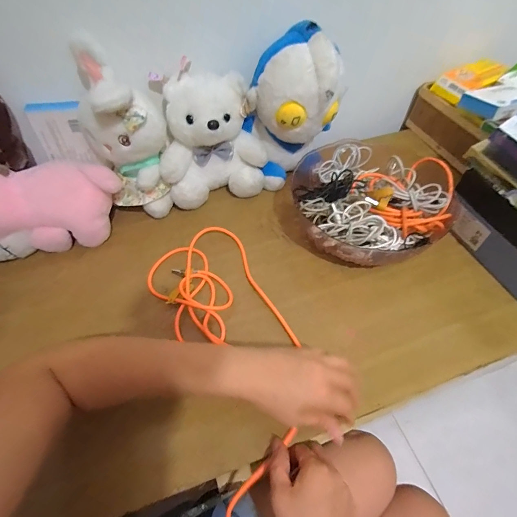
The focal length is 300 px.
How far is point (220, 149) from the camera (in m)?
0.473
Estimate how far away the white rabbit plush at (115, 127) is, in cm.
48.5
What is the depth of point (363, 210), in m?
0.460
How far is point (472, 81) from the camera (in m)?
0.615
